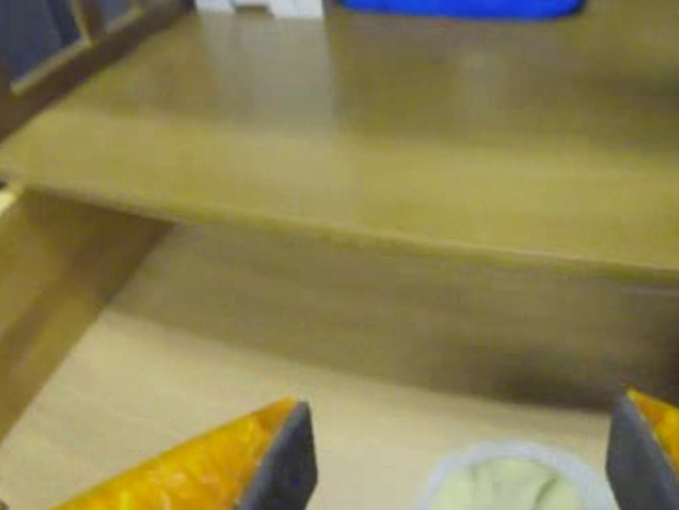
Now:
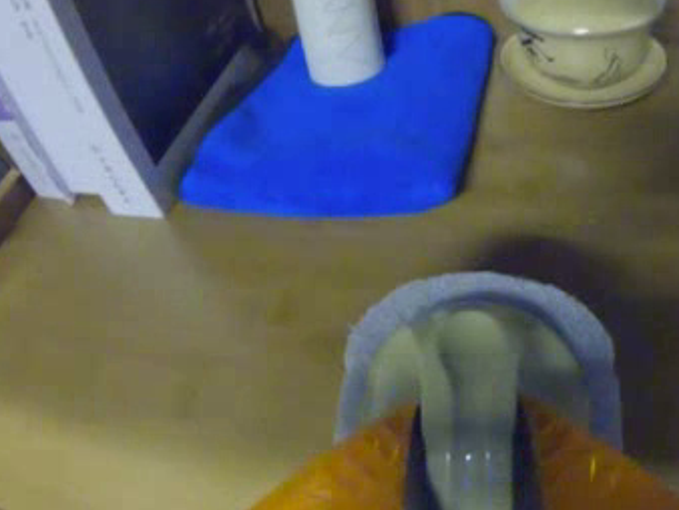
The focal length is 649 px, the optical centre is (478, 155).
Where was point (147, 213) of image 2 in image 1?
[309, 13]
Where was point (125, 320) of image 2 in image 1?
[279, 68]
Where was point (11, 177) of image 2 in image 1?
out of view
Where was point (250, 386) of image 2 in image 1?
[397, 97]
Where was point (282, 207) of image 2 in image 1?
[430, 12]
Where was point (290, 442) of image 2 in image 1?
[431, 126]
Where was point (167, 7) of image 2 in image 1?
out of view
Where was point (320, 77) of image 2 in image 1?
out of view
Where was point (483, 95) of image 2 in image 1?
out of view
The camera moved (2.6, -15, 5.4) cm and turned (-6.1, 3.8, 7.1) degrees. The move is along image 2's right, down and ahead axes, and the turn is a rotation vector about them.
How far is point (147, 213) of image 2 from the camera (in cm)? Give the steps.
In image 1: (309, 13)
Lens distortion: too large to triangulate
Depth by eye ≈ 29.1 cm
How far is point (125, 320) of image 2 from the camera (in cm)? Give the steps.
In image 1: (279, 68)
Lens distortion: too large to triangulate
Depth by eye ≈ 24.2 cm
